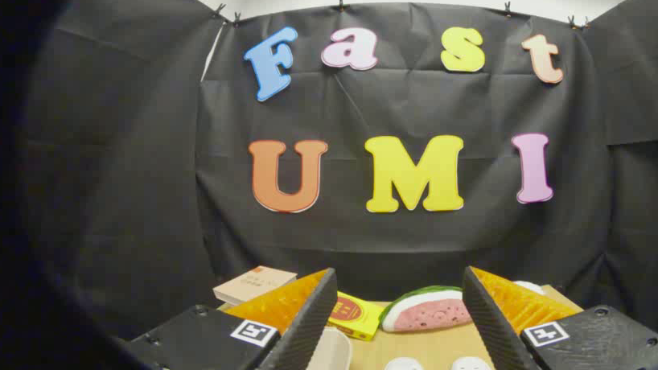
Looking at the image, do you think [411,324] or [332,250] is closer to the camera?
[411,324]

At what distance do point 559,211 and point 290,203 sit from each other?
1.007m

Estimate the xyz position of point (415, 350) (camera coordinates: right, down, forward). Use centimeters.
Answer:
(16.5, 48.8, 49.8)

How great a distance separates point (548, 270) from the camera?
67.3 cm

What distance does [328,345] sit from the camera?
40.5 centimetres

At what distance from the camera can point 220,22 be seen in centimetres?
104.2

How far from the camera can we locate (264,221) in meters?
1.012

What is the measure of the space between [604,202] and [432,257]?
0.745 m

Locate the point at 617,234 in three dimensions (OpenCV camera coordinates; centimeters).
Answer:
(103.0, 28.0, 48.9)

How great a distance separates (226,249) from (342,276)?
52.4cm

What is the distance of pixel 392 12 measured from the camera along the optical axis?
0.843 metres

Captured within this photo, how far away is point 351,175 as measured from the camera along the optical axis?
2.985ft

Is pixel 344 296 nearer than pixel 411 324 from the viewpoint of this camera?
No

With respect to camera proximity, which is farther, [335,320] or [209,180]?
[209,180]

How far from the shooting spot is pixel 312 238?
0.956 meters

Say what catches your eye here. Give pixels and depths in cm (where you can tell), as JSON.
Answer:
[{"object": "desk", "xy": [441, 353]}, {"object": "tan cardboard box", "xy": [256, 284], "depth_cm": 73.6}, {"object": "watermelon slice toy", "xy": [428, 311], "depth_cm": 57.1}, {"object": "yellow box", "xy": [354, 318], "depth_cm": 62.5}]

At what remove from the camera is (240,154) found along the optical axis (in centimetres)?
103.6

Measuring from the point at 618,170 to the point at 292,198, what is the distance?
1283 mm
